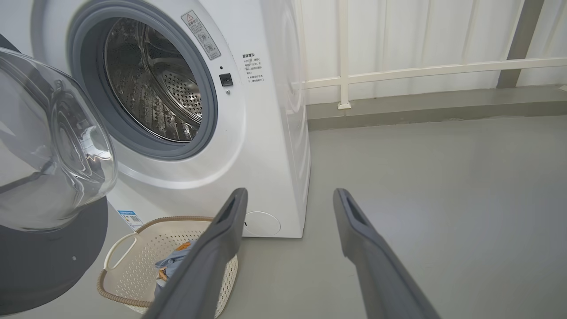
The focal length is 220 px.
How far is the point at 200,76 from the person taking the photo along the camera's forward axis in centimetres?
39.1

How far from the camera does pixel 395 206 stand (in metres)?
0.644

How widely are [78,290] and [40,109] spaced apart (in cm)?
58.1

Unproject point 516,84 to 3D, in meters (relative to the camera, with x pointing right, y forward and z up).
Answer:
(1.126, 1.005, 0.375)

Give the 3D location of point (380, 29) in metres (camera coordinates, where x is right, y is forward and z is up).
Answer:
(0.441, 0.981, 0.604)

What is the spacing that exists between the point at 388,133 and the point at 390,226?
549 mm

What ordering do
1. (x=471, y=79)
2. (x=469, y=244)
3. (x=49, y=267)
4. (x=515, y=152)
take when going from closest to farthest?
1. (x=49, y=267)
2. (x=469, y=244)
3. (x=515, y=152)
4. (x=471, y=79)

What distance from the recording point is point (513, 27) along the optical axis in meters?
0.847

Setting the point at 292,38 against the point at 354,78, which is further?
the point at 354,78

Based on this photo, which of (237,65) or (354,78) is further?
(354,78)

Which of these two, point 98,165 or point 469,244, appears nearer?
point 98,165

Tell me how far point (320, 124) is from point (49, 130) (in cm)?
98.5

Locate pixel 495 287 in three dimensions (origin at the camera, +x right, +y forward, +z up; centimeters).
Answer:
(42.8, 42.4, -25.5)

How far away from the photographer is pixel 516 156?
0.725 m

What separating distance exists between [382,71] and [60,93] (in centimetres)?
115.9

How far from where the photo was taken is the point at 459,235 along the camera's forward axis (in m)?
0.533

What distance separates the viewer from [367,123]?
107.5cm

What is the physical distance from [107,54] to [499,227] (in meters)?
0.998

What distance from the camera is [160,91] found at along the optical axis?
59.9 cm

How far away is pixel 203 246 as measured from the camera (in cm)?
7.1

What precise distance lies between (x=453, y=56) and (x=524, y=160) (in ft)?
1.810

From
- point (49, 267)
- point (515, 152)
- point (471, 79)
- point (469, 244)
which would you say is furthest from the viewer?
point (471, 79)

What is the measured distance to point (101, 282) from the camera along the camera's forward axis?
44.2 cm
